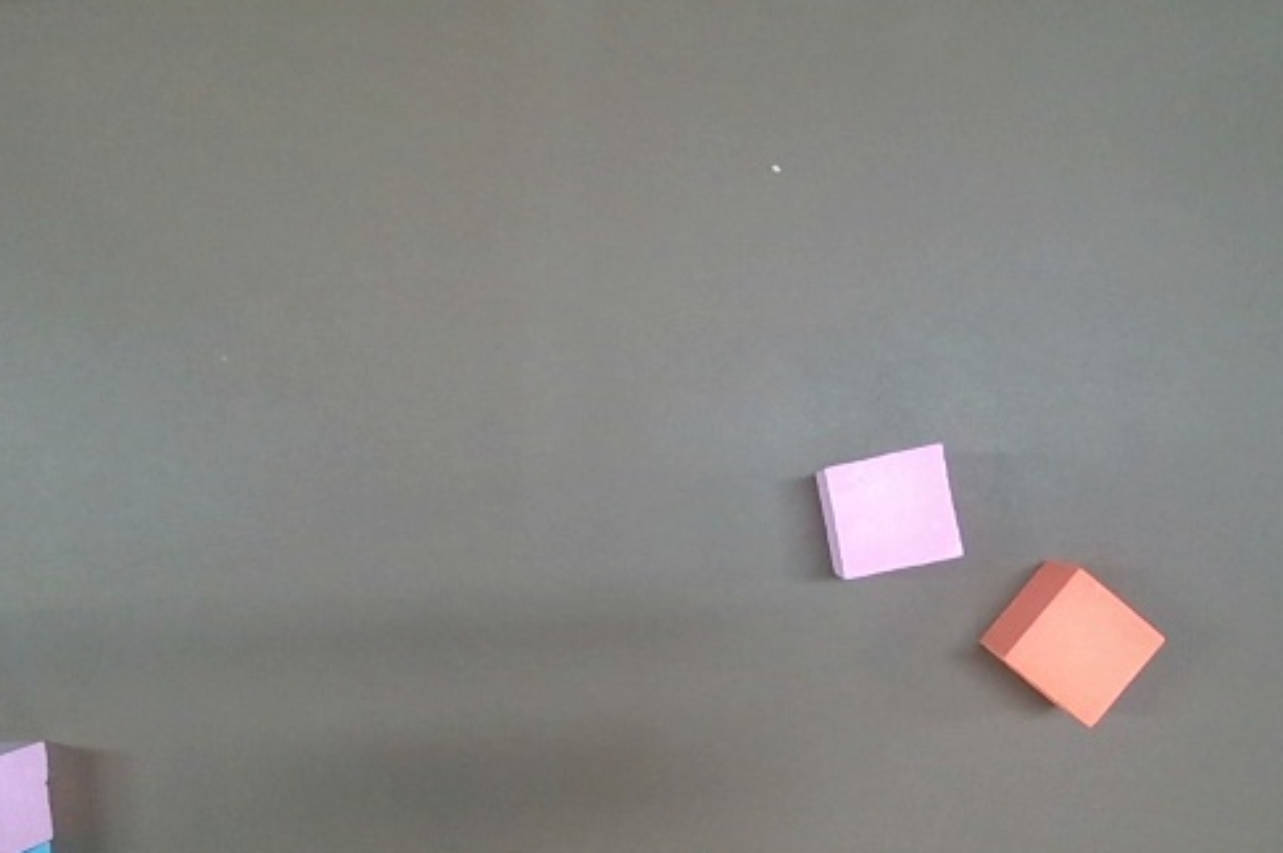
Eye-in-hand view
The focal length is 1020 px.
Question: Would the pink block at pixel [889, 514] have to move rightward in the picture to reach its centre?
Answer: No

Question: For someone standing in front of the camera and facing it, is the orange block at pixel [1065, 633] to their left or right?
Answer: Left

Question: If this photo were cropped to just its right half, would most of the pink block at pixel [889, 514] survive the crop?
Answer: Yes

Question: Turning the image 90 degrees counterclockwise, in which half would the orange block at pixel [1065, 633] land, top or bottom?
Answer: Top

